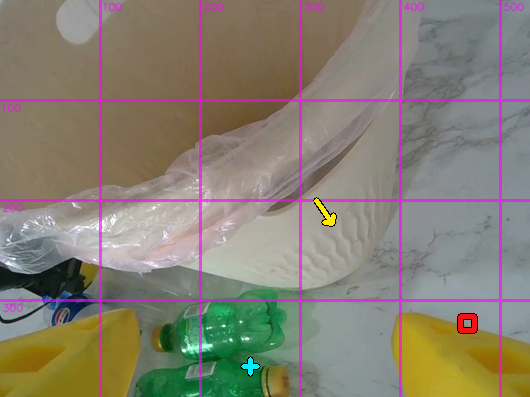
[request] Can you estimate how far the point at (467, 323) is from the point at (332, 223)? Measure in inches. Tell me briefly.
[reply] Around 8.4 inches, point to point.
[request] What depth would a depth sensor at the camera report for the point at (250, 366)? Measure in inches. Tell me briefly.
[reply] 13.2 inches from the camera.
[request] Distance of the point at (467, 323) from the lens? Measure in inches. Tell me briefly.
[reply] Looks like 12.1 inches.
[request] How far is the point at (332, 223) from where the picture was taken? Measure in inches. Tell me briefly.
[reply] 7.8 inches.
